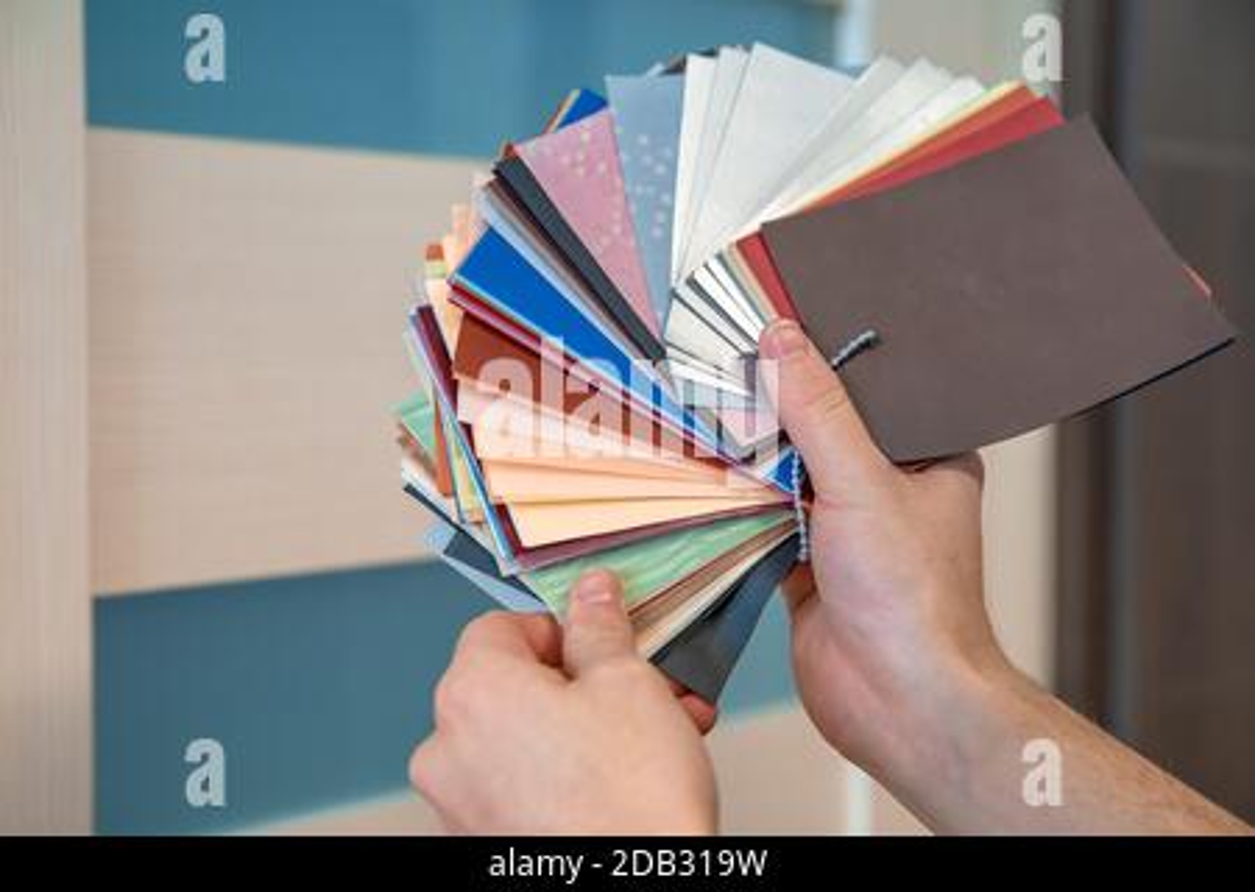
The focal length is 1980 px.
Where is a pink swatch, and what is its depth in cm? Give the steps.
Position in the image: (592, 202)
Edge pixels: (561, 129), (656, 333)
Apparent size = √((656 - 561)² + (333 - 129)²) = 225 px
Physical size ≈ 7.8 cm
Distance from the camera = focal length · physical size / apparent size = 1980 · 7.8 / 225 = 68.6 cm
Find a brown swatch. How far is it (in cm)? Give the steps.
Position in the image: (994, 294)
Edge pixels: (799, 310), (1189, 282)
Apparent size = √((1189 - 799)² + (310 - 282)²) = 391 px
Physical size ≈ 13.3 cm
Distance from the camera = focal length · physical size / apparent size = 1980 · 13.3 / 391 = 67.4 cm
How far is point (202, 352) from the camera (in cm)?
85.1
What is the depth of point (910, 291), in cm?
67.6
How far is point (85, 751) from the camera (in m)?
0.826
